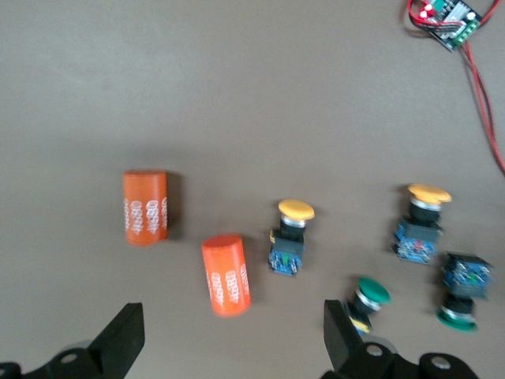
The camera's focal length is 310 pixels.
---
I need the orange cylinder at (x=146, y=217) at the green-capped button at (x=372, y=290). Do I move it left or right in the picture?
right
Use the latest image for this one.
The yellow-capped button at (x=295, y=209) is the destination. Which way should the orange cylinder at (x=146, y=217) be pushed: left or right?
right
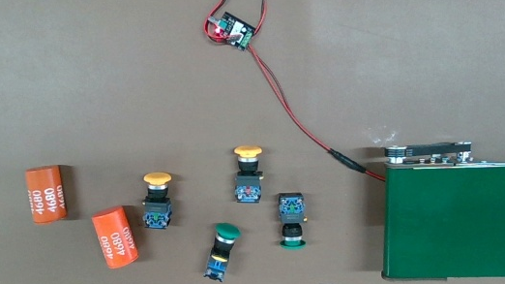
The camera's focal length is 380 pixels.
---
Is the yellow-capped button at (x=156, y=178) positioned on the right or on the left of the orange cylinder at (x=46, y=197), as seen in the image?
right
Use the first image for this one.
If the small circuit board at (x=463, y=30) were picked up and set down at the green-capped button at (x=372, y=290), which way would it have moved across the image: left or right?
left
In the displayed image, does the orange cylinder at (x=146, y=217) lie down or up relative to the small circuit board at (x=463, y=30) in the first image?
down
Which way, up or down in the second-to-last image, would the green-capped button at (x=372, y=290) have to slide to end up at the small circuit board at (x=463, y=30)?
up
